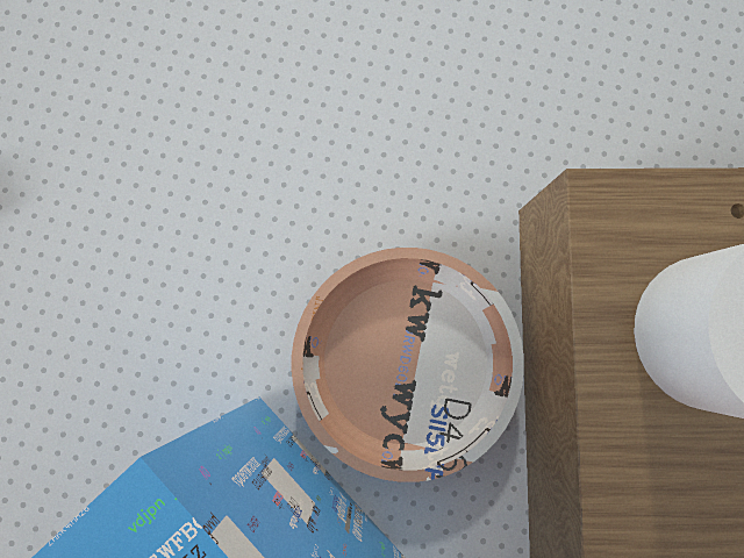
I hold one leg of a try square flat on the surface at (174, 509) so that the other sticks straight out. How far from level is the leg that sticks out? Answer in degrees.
89°

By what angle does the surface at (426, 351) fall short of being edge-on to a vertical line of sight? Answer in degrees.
90°

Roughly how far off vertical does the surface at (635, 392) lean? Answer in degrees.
90°

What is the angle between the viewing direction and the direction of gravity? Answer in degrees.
6°

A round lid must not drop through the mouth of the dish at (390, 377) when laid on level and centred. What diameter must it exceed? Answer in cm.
9 cm

